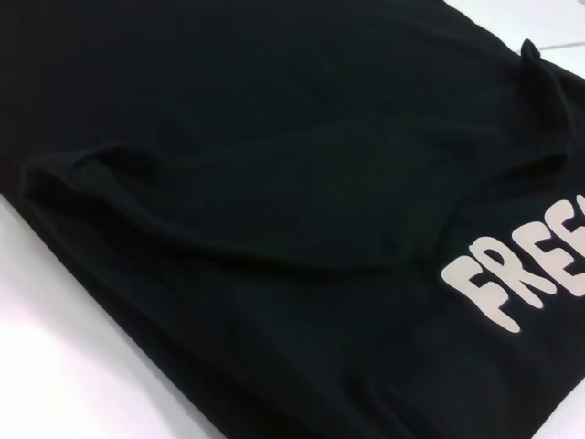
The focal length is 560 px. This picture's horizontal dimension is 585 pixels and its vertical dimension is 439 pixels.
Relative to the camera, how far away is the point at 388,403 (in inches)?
9.22

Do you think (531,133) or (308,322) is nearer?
(308,322)

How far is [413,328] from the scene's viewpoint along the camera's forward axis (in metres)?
0.27

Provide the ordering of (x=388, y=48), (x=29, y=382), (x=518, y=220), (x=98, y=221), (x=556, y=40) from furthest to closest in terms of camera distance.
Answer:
(x=556, y=40), (x=388, y=48), (x=518, y=220), (x=98, y=221), (x=29, y=382)

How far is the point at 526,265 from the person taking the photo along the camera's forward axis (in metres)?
0.33

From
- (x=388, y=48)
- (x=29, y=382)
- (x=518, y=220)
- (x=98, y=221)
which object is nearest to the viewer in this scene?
(x=29, y=382)

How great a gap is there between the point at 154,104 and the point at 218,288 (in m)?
0.14

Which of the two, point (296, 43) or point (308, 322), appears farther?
point (296, 43)

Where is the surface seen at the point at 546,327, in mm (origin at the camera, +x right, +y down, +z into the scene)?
(138, 56, 298)

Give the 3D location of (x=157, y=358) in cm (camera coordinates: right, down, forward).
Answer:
(-5.1, 5.4, 22.3)

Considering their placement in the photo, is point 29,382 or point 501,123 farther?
point 501,123

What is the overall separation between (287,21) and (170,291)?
29.0 cm

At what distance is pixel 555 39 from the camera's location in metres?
0.65

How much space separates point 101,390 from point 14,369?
0.104 ft

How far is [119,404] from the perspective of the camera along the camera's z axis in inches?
8.04

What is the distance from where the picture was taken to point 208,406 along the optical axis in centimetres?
21.9

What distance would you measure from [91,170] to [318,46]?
0.778 ft

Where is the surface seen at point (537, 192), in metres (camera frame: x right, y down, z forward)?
(0.173, -0.021, 0.387)

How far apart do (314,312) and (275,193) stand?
79 millimetres

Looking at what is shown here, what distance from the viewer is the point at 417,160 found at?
369mm

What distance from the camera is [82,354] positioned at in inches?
8.42

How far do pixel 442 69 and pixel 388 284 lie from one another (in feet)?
0.87

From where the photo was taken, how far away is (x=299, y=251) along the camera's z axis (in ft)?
0.92
